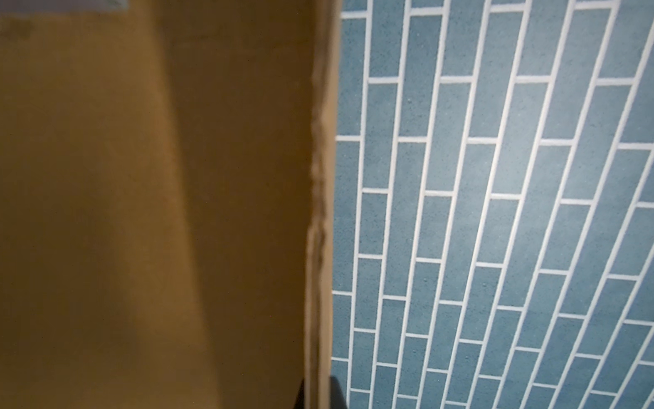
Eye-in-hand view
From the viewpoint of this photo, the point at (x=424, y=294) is 42 centimeters away.
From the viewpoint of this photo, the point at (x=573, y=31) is 32 centimeters away.
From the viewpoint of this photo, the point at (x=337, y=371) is 48 centimeters away.
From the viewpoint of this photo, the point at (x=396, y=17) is 34 centimeters away.
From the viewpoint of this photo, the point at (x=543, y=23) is 32 centimeters away.
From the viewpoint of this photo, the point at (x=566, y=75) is 33 centimeters away.
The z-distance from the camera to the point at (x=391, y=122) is 36 centimeters.
